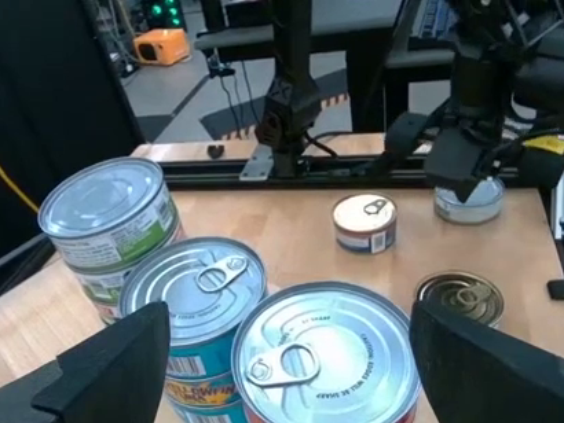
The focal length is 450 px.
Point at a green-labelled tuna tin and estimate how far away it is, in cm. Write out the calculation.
Pixel: (109, 216)
Endpoints: (58, 248), (163, 178)
Span in the image = √((163 - 58)² + (248 - 178)²) = 126 px
True span ≈ 8.0 cm
Distance = focal length · true span / span in the image = 450 · 8.0 / 126 = 28.6 cm
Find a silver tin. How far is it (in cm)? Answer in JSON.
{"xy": [323, 356], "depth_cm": 20.5}
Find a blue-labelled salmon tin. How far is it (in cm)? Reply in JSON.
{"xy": [204, 273], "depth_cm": 26.5}
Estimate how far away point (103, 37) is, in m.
1.806
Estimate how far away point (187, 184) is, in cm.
82.6
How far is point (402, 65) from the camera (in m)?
0.929
